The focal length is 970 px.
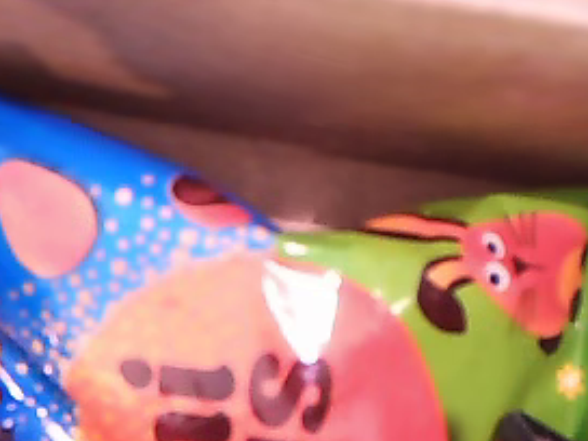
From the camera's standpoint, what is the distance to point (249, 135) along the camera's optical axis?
0.15 meters

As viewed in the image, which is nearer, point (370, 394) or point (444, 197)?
point (370, 394)

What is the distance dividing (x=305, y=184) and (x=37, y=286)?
0.164ft

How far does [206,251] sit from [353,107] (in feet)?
0.10

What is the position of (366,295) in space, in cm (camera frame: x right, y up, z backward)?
(0.9, -0.9, -11.7)

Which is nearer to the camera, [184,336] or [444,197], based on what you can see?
[184,336]

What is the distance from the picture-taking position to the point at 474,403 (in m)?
0.12

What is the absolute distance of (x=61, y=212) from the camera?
4.77 inches

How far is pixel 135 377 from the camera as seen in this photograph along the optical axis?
116mm

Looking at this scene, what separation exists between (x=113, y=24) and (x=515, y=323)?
6.0 centimetres

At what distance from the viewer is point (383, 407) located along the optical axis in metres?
0.12

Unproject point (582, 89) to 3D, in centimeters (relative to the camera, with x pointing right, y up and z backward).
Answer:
(3.2, 1.5, -11.3)

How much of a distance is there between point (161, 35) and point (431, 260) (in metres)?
0.04

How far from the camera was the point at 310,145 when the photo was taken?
15.2cm

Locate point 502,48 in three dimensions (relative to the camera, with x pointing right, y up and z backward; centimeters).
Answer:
(2.2, 1.8, -10.6)

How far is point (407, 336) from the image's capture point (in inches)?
4.59

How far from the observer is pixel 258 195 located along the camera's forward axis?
153 mm

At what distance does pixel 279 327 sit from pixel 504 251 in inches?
1.14

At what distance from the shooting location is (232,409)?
0.11m
